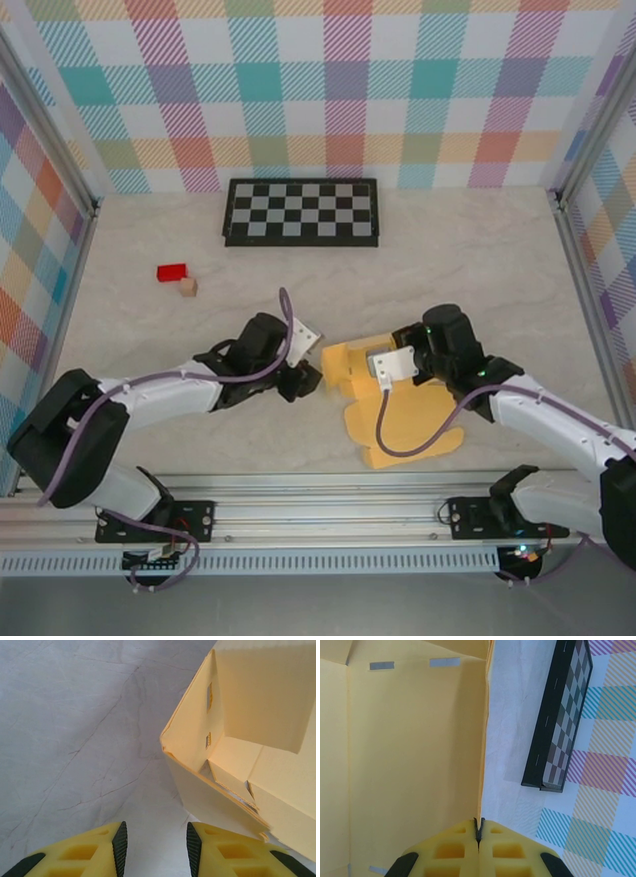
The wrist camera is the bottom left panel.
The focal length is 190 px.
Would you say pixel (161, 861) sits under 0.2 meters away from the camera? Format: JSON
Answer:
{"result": true}
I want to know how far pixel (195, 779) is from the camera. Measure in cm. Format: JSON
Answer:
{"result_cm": 8.0}
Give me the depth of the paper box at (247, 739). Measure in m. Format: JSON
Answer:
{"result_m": 0.107}
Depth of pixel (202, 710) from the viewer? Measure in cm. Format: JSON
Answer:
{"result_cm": 10.1}
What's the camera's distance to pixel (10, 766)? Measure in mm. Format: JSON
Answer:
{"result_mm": 139}
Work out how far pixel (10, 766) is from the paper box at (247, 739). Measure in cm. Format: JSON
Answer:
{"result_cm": 16.0}
